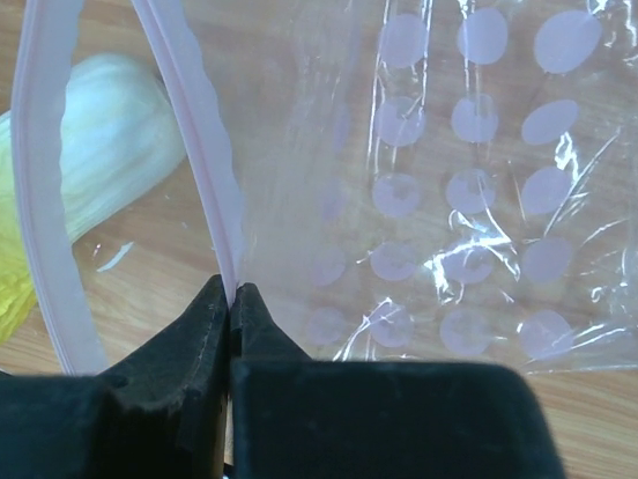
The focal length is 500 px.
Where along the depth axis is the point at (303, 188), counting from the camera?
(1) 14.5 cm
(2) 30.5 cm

2

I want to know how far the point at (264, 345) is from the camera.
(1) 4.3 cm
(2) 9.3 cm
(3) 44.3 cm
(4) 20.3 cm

2

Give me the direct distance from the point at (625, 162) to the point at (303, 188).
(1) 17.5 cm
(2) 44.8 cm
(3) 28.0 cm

1

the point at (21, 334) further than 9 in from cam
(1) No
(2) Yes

2

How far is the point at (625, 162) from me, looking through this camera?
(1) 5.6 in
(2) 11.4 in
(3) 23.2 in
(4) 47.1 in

2

